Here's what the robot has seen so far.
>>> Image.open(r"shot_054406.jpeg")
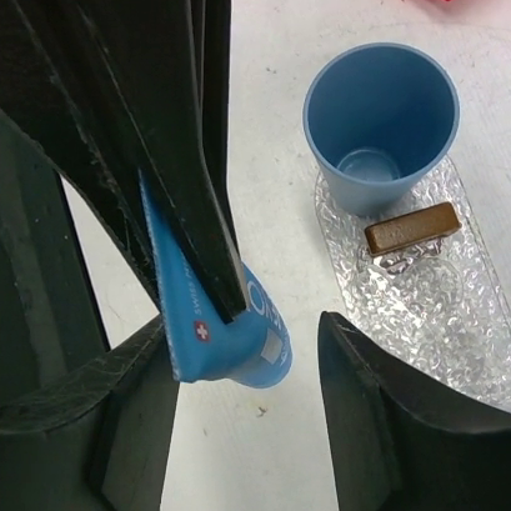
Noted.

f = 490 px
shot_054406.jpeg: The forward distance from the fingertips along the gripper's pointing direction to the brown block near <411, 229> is 0.14 metres.
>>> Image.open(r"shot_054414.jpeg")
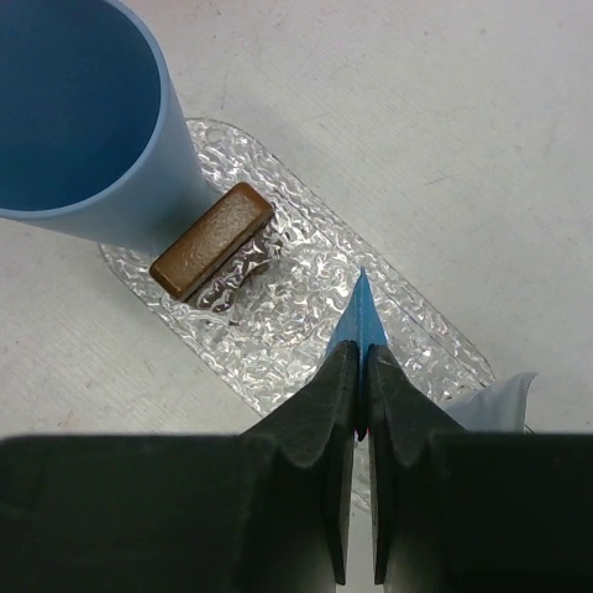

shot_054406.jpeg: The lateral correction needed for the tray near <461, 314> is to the right.
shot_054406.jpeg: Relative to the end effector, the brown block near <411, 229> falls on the right.
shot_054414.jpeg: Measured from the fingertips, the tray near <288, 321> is 0.14 metres away.
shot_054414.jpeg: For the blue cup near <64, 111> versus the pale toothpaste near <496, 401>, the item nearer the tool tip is the pale toothpaste.
